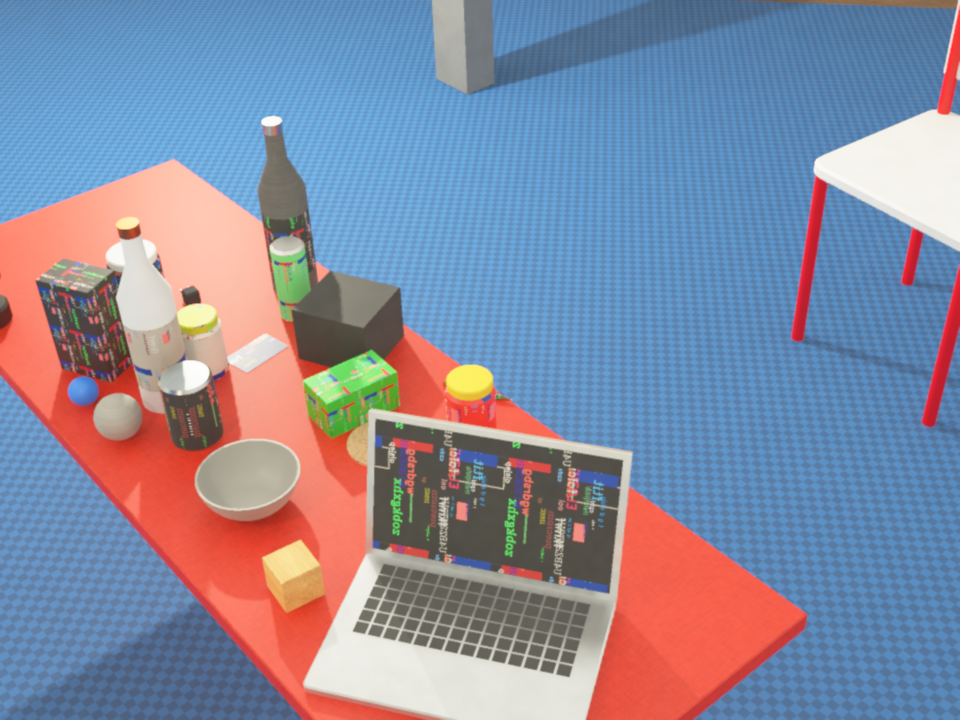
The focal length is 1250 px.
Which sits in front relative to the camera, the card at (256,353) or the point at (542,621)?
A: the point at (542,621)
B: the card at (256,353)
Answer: A
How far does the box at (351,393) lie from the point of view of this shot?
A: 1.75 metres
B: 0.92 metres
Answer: A
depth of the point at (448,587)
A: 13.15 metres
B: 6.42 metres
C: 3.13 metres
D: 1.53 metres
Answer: D
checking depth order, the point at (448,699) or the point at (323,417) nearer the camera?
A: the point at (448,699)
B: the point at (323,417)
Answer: A
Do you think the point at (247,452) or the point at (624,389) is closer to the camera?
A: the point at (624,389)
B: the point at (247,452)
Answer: B
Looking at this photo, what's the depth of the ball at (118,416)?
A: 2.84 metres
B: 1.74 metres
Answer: B
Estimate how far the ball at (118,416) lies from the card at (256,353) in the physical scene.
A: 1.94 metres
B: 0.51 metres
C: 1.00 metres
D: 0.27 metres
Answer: D
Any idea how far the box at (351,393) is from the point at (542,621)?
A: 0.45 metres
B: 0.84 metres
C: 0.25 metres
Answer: A
